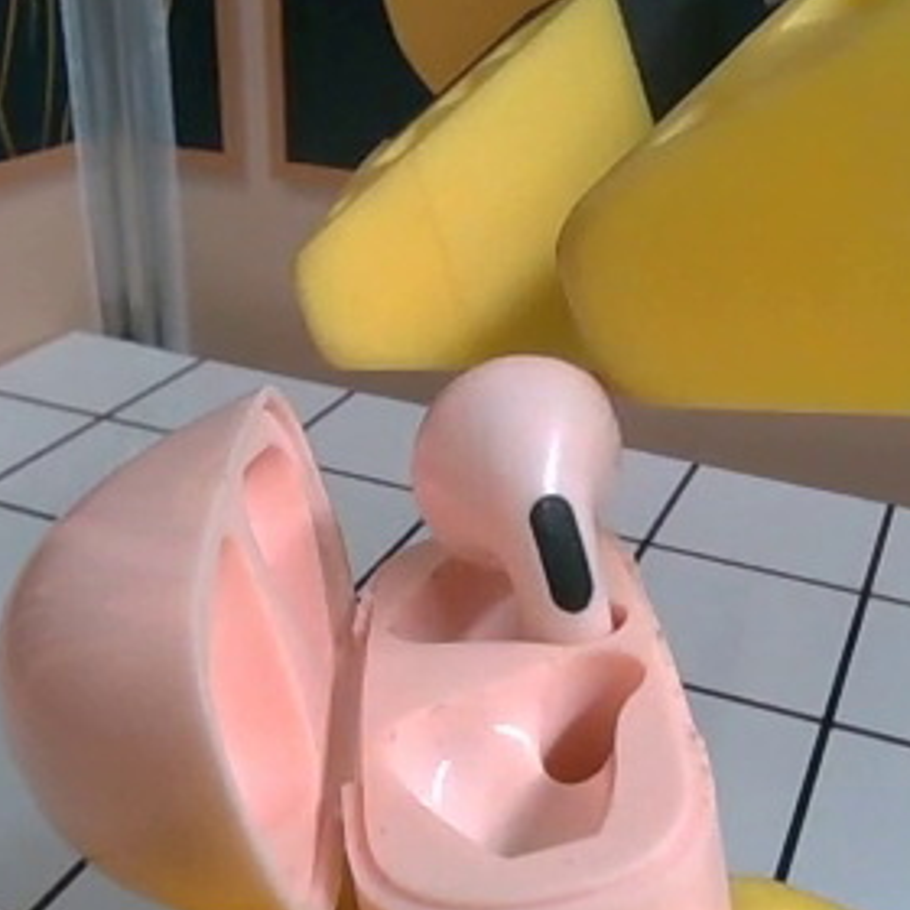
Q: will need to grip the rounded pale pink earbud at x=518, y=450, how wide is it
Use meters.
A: 0.012 meters
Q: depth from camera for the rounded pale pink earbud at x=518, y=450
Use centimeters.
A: 8.1 centimeters
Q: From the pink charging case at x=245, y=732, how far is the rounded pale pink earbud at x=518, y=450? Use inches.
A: 0.9 inches
